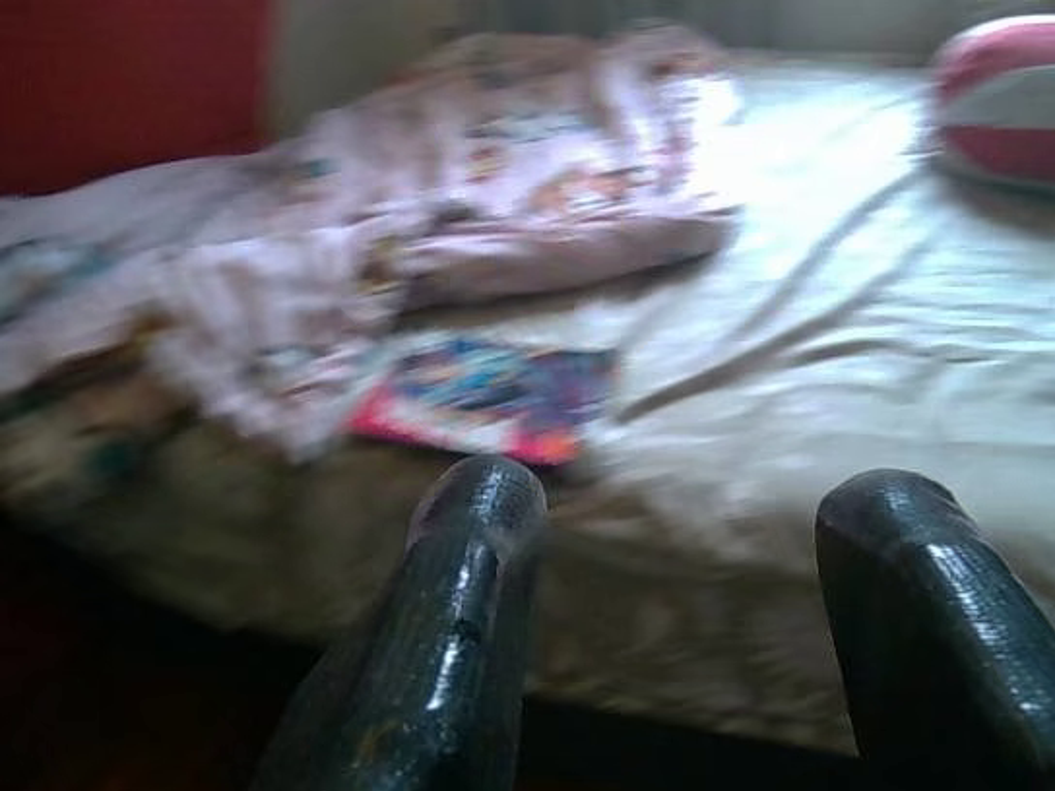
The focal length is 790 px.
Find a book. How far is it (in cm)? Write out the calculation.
Location: (485, 398)
Endpoints: (376, 386), (598, 410)
Apparent size = √((598 - 376)² + (410 - 386)²) = 223 px
Actual size ≈ 20.5 cm
Depth = focal length · actual size / apparent size = 790 · 20.5 / 223 = 72.6 cm
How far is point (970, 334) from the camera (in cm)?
76.1
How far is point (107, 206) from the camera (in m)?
0.91
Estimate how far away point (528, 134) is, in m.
1.20
